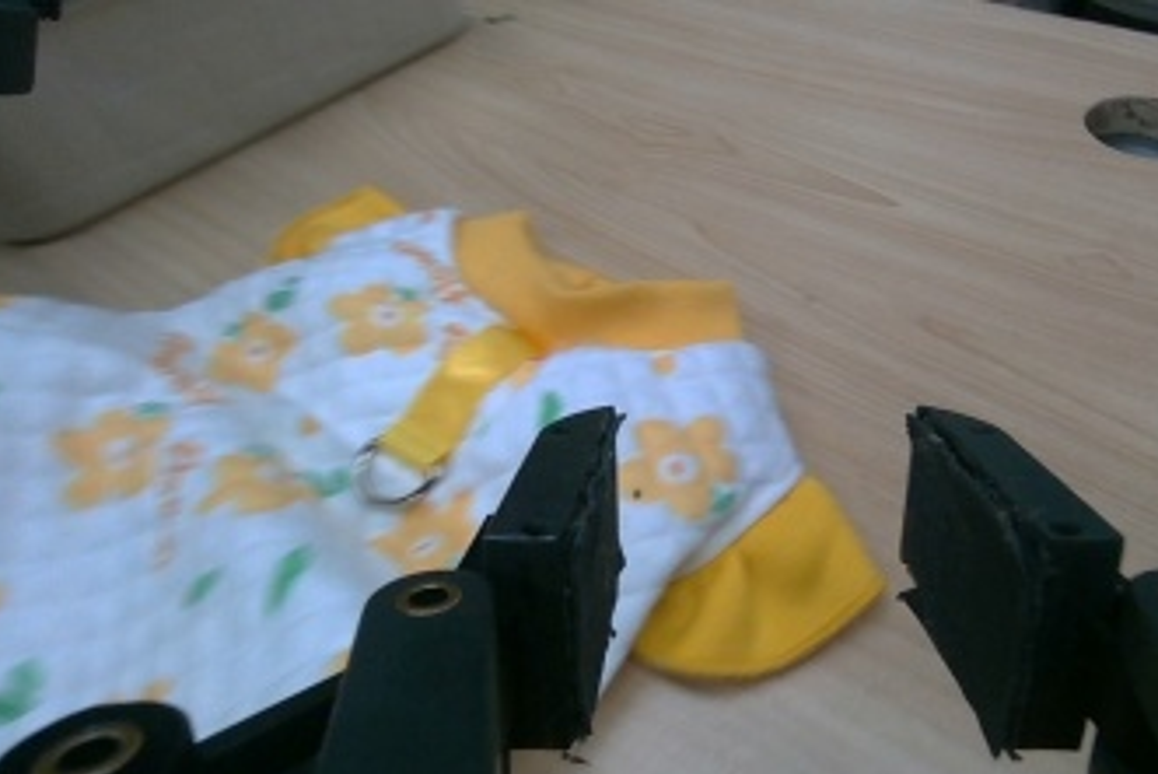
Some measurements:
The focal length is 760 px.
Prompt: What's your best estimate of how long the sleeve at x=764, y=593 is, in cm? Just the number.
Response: 5.4

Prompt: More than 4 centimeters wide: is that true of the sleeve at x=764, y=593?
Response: No.

